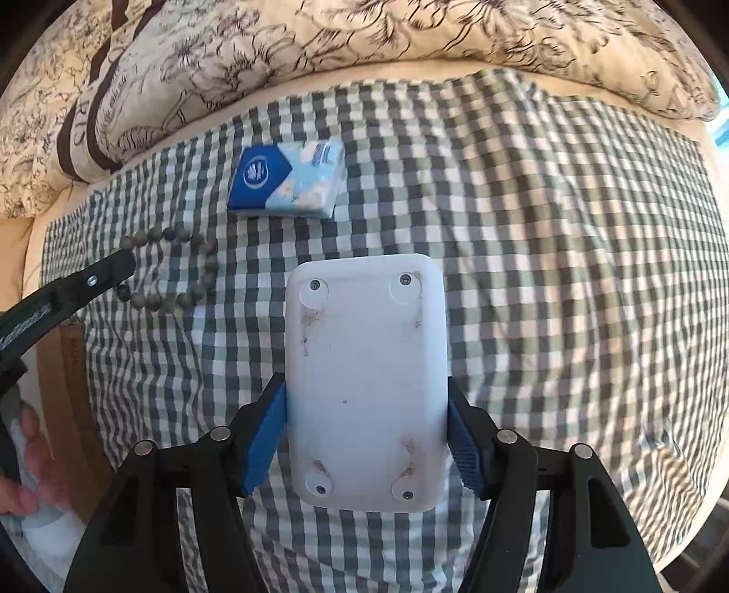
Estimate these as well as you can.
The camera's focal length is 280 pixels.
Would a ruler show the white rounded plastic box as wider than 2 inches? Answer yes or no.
yes
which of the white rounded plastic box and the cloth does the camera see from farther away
the cloth
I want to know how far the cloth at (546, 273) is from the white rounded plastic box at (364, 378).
~5.0 inches
